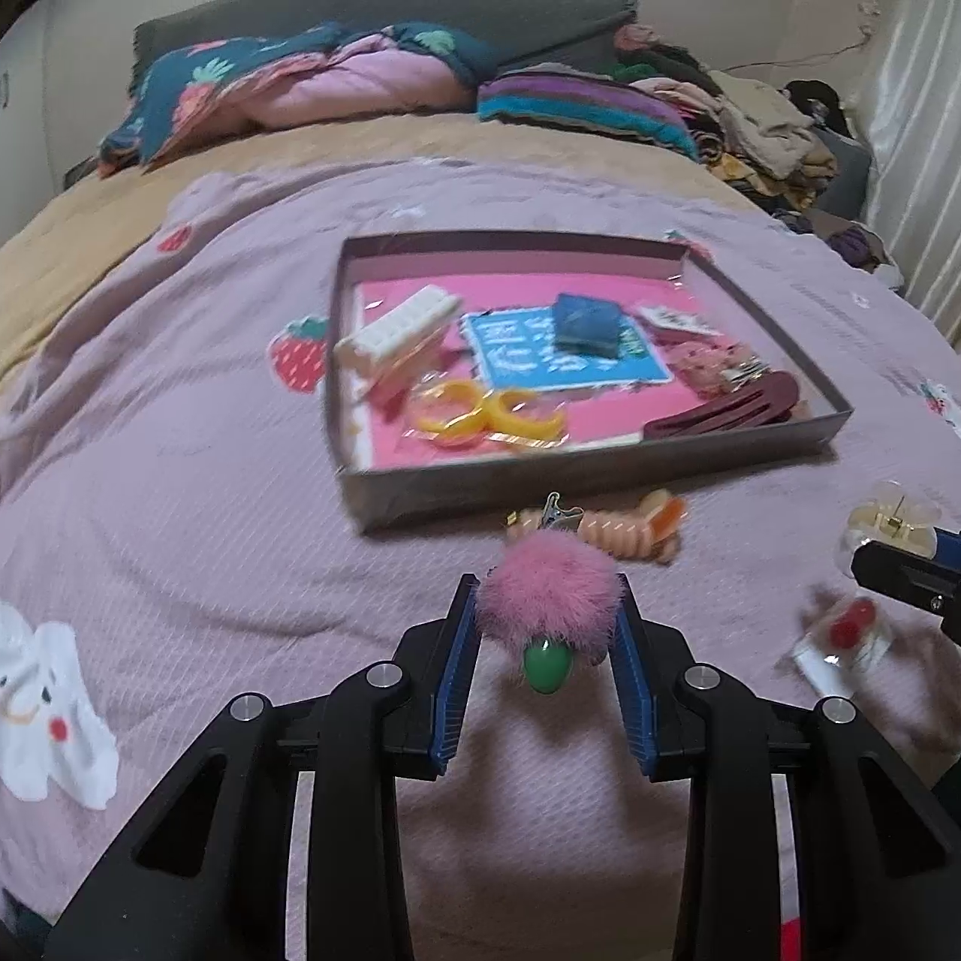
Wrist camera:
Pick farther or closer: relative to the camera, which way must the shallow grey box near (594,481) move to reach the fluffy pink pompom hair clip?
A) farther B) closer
B
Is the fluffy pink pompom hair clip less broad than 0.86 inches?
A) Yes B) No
B
